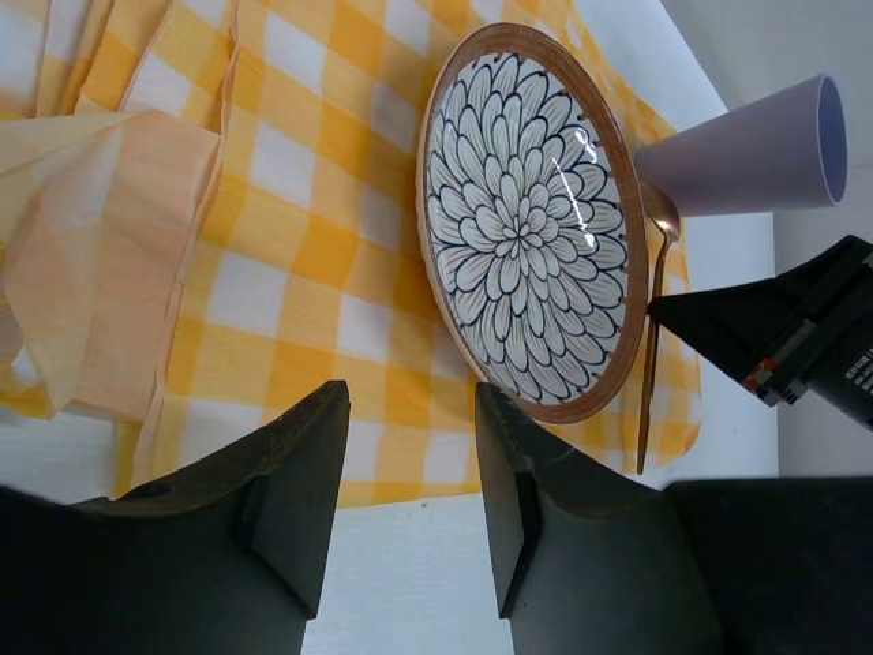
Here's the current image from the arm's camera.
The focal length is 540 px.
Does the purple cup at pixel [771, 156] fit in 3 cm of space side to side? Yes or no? no
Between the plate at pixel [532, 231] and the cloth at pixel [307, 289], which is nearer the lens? the cloth
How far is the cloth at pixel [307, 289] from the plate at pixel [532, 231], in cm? 15.4 cm
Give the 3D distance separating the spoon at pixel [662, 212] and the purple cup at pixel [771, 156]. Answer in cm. 7.8 cm
